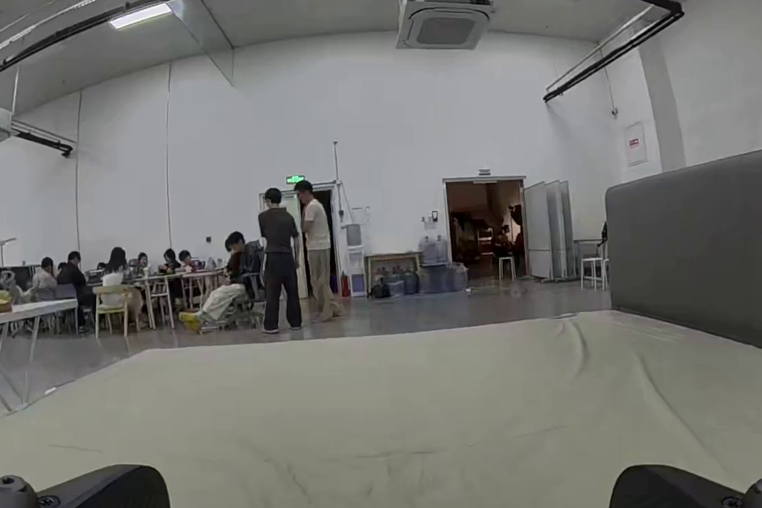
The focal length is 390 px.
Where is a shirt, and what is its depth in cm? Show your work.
Position in the image: (313, 216)
Edge pixels: (312, 200), (319, 249)
Size in pixels = √((319 - 312)² + (249 - 200)²) = 49 px
True size ≈ 63.2 cm
Depth = focal length · true size / size in pixels = 390 · 63.2 / 49 = 503.0 cm
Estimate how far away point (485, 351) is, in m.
1.10
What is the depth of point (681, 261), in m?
1.01
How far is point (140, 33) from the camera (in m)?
5.39
